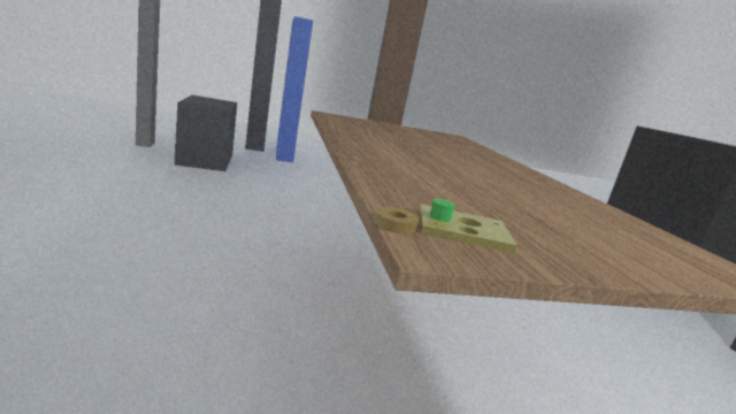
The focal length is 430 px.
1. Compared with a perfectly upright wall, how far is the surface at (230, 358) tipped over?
approx. 90°
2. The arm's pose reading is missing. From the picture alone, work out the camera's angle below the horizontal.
approx. 18°
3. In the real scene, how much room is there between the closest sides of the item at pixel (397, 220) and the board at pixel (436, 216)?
approx. 0.008 metres
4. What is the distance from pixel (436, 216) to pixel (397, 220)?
approx. 0.085 metres
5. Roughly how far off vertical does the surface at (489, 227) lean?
approx. 90°
